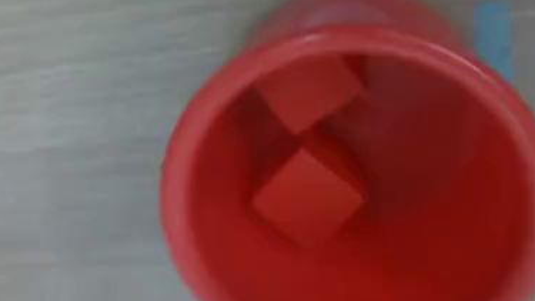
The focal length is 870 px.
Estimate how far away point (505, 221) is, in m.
0.224
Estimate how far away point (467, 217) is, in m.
0.251
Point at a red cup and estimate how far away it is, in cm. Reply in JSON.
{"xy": [442, 256], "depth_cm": 24.7}
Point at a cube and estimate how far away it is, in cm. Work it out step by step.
Pixel: (317, 189)
Edge pixels: (279, 232), (348, 155)
Span in the image = √((348 − 279)² + (232 − 155)²) = 103 px
True span ≈ 3.2 cm
Distance from the camera = focal length × true span ÷ span in the image = 870 × 3.2 ÷ 103 = 27.0 cm
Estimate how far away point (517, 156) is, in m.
0.204
